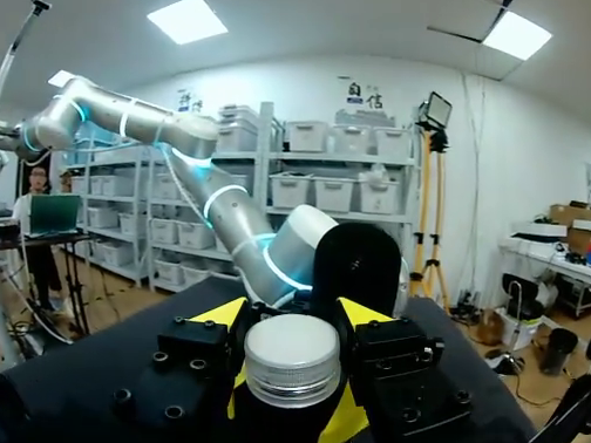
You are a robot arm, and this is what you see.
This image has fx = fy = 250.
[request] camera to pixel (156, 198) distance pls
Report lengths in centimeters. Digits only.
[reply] 208.8
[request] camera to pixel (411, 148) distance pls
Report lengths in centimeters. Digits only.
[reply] 166.2
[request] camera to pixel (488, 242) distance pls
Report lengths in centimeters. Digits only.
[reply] 192.3
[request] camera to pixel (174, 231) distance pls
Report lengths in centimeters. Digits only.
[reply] 200.1
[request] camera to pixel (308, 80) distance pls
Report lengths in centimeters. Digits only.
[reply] 222.1
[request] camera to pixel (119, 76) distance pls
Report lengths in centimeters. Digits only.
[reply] 234.4
